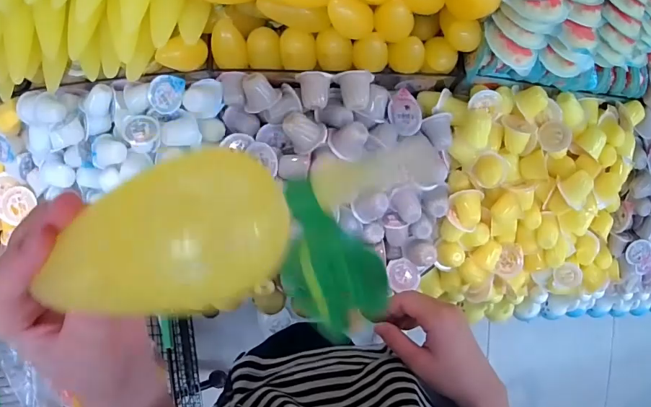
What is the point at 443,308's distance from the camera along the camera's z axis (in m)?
0.408

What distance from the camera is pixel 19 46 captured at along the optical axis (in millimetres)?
408

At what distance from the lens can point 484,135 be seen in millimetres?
509

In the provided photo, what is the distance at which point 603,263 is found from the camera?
563mm

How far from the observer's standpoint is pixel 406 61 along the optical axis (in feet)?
1.590

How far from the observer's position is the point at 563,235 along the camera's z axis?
540 millimetres

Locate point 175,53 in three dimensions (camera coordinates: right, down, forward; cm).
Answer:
(-15.4, -16.3, 43.8)

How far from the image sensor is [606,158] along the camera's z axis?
521 millimetres

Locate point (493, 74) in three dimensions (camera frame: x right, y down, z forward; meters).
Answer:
(0.206, -0.151, 0.490)

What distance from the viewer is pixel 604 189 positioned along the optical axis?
1.747 ft

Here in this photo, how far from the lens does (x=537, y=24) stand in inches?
15.63
